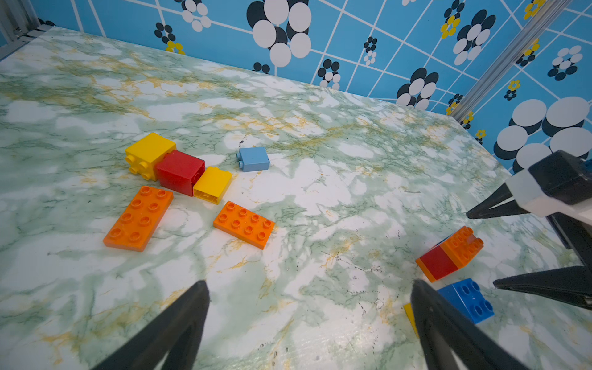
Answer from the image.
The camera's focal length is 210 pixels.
Which is at a greater distance from the camera, the orange brick located at <132, 230> or the yellow brick located at <210, 188>? Answer in a sentence. The yellow brick is deeper.
Check whether the width of the orange brick located at <132, 230> is under 1.6 cm. Reply YES or NO. NO.
I want to know how far the orange brick located at <132, 230> is from the yellow brick located at <210, 188>. No need to be exact. Tell me briefly. Best guess: 8 cm.
